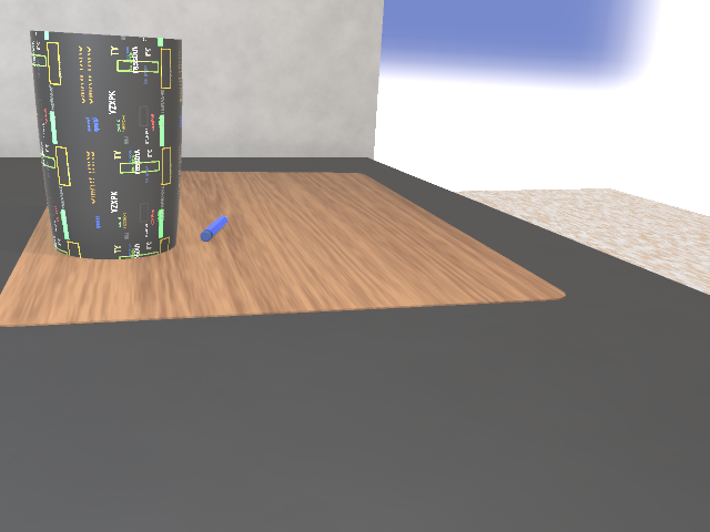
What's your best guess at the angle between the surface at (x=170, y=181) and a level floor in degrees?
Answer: 87
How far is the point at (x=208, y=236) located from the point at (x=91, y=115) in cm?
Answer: 16
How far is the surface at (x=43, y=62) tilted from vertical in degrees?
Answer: 0
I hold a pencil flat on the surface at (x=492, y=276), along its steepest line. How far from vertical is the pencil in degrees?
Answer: 90
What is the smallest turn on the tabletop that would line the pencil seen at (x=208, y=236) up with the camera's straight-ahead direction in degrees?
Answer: 3
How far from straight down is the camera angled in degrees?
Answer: 73
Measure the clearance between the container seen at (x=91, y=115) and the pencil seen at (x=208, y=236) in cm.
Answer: 2
